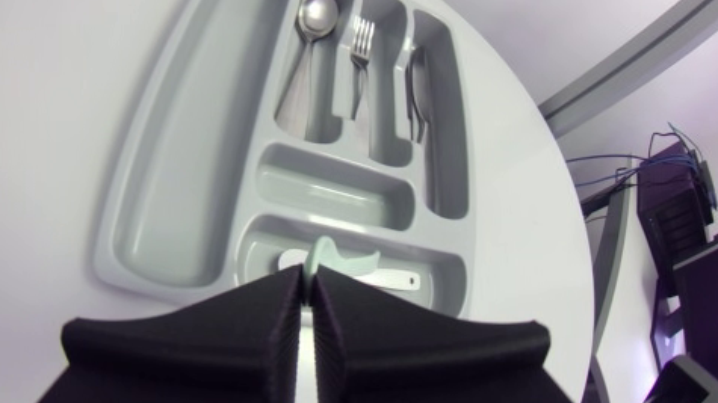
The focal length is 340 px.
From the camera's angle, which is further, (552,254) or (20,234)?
(552,254)

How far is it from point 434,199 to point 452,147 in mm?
56

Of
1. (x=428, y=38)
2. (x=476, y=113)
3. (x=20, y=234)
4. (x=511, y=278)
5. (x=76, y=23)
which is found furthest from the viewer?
(x=476, y=113)

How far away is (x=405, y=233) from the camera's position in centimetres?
26.2

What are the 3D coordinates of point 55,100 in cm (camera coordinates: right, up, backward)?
(-24.9, 8.2, -19.2)

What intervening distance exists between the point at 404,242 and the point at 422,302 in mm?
70

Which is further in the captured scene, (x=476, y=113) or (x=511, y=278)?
(x=476, y=113)

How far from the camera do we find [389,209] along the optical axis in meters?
0.29

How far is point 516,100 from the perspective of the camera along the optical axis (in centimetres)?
51.2

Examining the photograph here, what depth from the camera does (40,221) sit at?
16.7 cm

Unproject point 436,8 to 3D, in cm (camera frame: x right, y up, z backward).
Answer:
(13.9, 31.7, -50.0)

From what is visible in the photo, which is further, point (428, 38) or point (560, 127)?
point (560, 127)

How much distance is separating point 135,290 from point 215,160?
12.0 cm

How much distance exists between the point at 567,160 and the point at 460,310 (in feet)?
2.85

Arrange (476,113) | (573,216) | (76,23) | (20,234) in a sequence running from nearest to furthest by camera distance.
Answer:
1. (20,234)
2. (76,23)
3. (476,113)
4. (573,216)

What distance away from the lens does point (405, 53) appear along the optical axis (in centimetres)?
34.5

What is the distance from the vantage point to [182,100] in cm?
24.9

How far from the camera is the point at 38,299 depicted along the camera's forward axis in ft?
0.50

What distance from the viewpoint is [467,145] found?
320mm

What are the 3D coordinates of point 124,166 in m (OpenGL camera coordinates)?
(-0.145, 0.020, -0.177)

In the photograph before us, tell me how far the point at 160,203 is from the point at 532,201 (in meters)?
0.44

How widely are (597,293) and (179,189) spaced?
0.81 metres

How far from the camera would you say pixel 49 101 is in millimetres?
189
